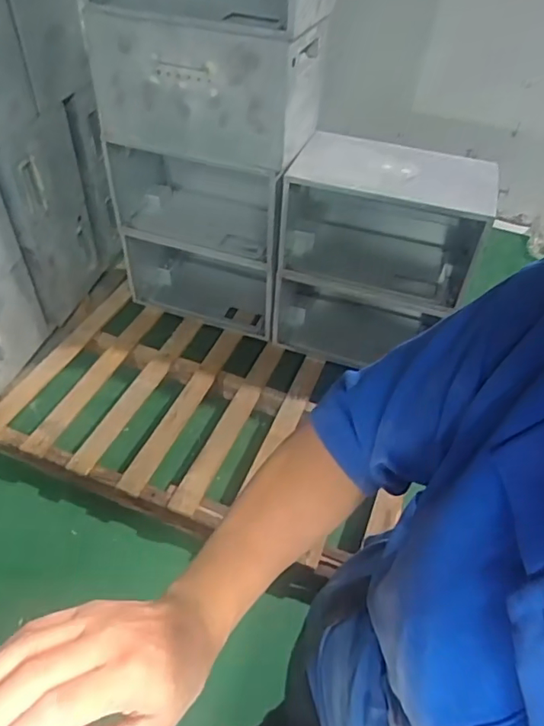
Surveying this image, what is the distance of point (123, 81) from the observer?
51.28 inches

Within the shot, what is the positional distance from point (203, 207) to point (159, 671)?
169.1 cm

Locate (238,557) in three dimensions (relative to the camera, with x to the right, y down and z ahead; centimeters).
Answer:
(-2.1, 12.4, 34.1)

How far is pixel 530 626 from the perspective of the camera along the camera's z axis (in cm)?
20.8

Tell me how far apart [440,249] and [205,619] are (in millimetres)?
1602

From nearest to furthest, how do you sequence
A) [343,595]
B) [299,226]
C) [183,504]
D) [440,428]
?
1. [440,428]
2. [343,595]
3. [183,504]
4. [299,226]

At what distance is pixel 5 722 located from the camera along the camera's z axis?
0.23m

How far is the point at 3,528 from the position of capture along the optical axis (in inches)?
53.92

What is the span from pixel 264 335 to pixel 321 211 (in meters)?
0.44

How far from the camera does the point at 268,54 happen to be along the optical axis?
1.23 m

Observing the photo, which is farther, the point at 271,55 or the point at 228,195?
the point at 228,195

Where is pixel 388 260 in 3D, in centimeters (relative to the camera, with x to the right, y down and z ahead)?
(38.6, -34.0, 177.4)

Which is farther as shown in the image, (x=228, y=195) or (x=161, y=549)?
(x=228, y=195)

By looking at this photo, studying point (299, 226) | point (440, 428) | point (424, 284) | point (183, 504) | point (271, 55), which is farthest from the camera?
point (299, 226)

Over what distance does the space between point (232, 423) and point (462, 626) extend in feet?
4.49

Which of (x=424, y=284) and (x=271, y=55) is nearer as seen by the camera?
(x=271, y=55)

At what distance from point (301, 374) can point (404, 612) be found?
1449 mm

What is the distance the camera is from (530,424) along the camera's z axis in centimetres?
23.7

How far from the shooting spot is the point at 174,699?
0.27 m

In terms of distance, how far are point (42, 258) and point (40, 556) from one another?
0.86 meters

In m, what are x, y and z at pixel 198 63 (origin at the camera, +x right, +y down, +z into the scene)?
(-0.177, -0.718, 1.283)

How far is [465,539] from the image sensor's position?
0.820ft

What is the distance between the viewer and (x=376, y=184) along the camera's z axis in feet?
4.44
